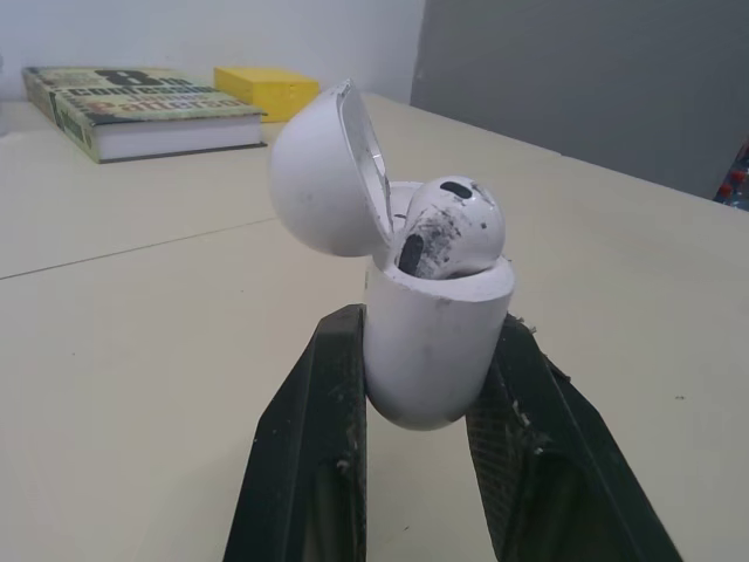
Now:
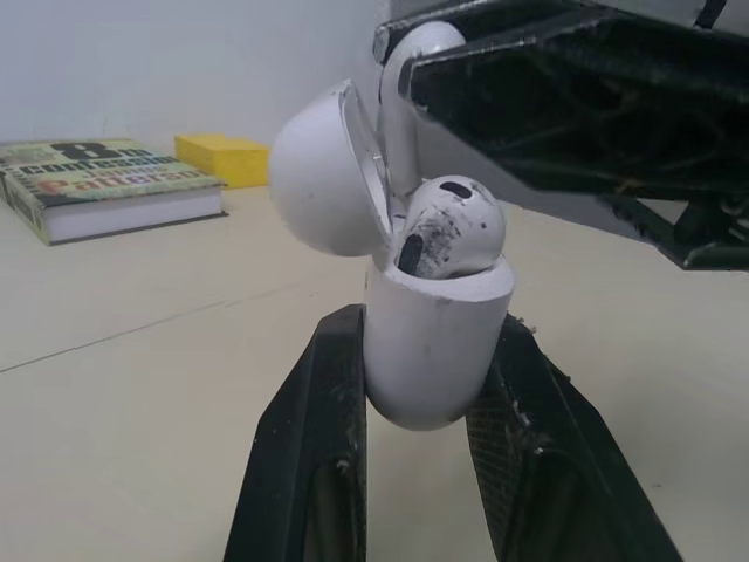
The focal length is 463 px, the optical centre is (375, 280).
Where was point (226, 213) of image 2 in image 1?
[264, 144]
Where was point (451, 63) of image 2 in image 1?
moved
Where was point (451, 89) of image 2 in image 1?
moved
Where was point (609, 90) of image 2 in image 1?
moved
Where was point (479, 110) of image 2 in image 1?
moved
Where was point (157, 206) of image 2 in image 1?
[199, 132]
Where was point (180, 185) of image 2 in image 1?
[222, 112]
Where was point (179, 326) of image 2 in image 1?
[224, 238]
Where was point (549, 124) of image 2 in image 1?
moved
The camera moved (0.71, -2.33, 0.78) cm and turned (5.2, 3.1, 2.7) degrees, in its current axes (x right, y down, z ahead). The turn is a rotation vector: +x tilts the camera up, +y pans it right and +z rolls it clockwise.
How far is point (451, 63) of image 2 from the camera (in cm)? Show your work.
In image 1: it moved, so can't triangulate
Estimated depth ≈ 6.1 cm
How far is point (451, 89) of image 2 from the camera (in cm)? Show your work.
In image 1: it moved, so can't triangulate
Estimated depth ≈ 6.3 cm
